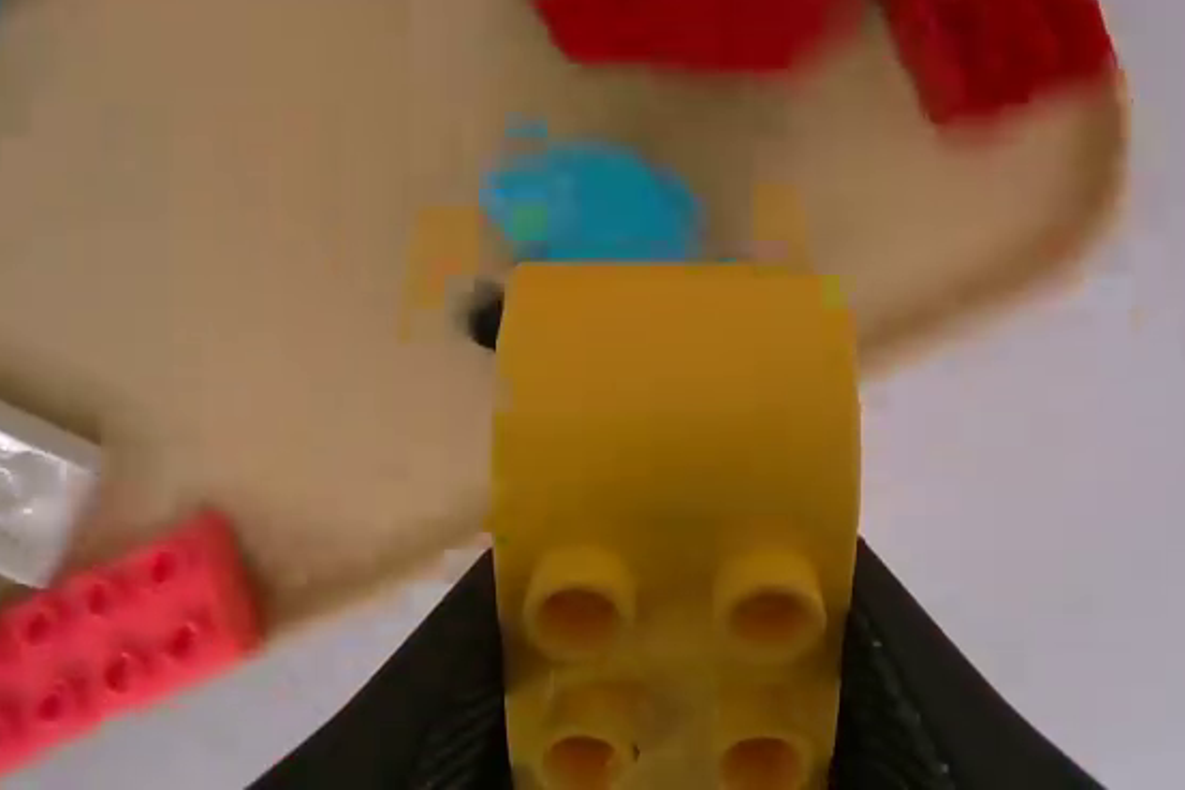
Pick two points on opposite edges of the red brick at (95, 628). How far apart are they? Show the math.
Real size ≈ 3.2 cm
Edges: (71, 576), (133, 708)
Apparent size = √((133 − 71)² + (708 − 576)²) = 146 px
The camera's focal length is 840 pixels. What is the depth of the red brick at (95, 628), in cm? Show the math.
Depth = focal length × real size / apparent size = 840 × 3.2 / 146 = 18.4 cm
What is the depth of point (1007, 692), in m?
0.211
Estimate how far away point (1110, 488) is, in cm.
20.2
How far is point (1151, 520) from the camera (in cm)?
20.4
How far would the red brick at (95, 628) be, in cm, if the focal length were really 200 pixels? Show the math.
Depth = focal length × real size / apparent size = 200 × 3.2 / 146 = 4.4 cm
